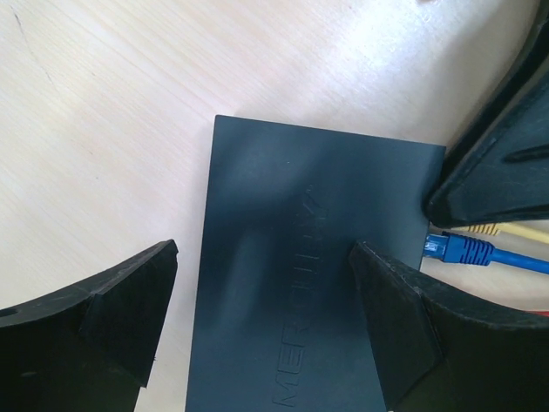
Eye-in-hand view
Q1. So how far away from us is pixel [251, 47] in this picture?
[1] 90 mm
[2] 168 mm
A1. [2]

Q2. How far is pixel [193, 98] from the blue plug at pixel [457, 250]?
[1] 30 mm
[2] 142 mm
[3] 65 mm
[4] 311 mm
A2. [2]

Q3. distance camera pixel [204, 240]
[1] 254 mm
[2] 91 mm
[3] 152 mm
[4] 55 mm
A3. [3]

